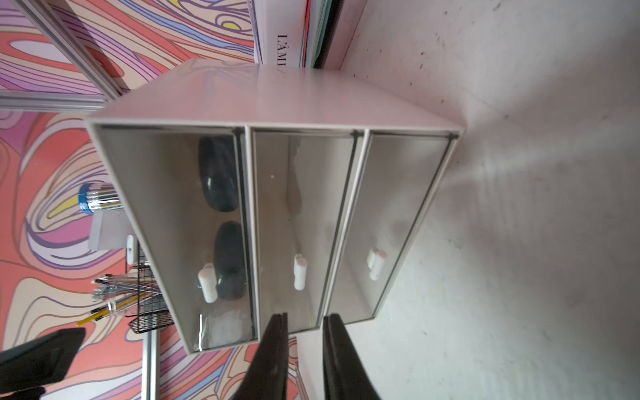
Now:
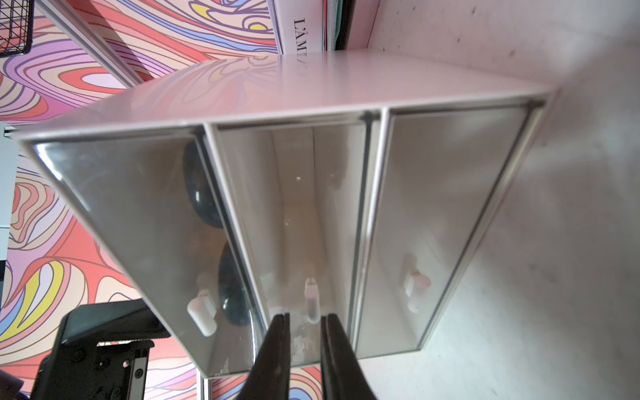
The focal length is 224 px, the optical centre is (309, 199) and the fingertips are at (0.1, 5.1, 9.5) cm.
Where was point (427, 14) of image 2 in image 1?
[390, 58]
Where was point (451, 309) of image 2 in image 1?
[398, 279]
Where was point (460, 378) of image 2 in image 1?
[403, 331]
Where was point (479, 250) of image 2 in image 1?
[418, 234]
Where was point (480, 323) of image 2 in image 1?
[417, 286]
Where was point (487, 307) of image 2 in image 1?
[422, 273]
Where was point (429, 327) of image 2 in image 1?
[382, 297]
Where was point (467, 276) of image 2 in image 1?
[410, 253]
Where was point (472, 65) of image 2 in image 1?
[418, 103]
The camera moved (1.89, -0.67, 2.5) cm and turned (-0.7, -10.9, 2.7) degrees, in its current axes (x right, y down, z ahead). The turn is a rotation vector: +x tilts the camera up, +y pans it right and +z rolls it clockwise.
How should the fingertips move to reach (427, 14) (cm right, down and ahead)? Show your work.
Same point in image 1: (390, 58)
Lens distortion: small
Corrected for the turn = (390, 58) rotated by (0.7, 10.9, -2.7) degrees = (436, 36)
Shift in y = 36 - 14 = 22 px
Pixels from centre = 36 - 199 = -163 px
Depth = (focal length · move down - pixels from centre · move ahead) / shift = (224 · (-0.67) - (-163) · 2.5) / 22 = (-150.08 - (-407.5)) / 22 = 257.42 / 22 = 11.7 cm
Right of the camera ≈ 6.2 cm
Down from the camera ≈ -9.0 cm
From the fingertips = (right, down, depth) - fingertips = (6.2, -9.0, 11.7) - (0.1, 5.1, 9.5) = (6.1, -14.1, 2.2) cm
Is that point where the fingertips would close? no
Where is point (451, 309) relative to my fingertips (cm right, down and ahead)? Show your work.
Same point in image 1: (398, 279)
Lens distortion: small
Corrected for the turn = (398, 279) rotated by (0.7, 10.9, -2.7) degrees = (456, 278)
Shift in y = 278 - 309 = -31 px
Pixels from centre = 278 - 199 = 79 px
Depth = (focal length · move down - pixels from centre · move ahead) / shift = (224 · (-0.67) - 79 · 2.5) / (-31) = (-150.08 - 197.5) / (-31) = -347.58 / (-31) = 11.2 cm
Right of the camera ≈ 7.1 cm
Down from the camera ≈ 5.1 cm
From the fingertips = (right, down, depth) - fingertips = (7.1, 5.1, 11.2) - (0.1, 5.1, 9.5) = (7.0, 0.0, 1.7) cm
Is that point where the fingertips would close? no
